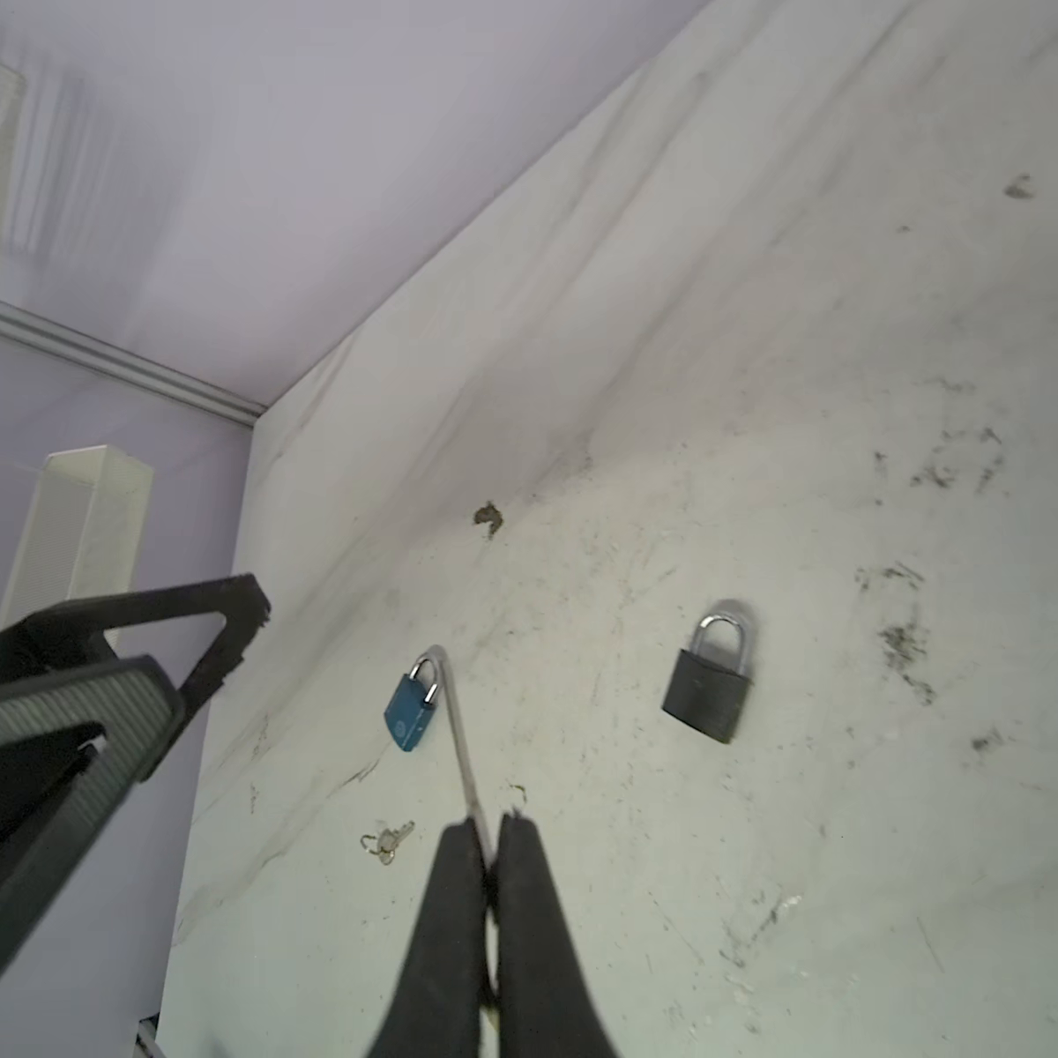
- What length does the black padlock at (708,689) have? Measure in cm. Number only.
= 5.2
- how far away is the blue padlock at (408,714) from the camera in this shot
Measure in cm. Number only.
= 41.2
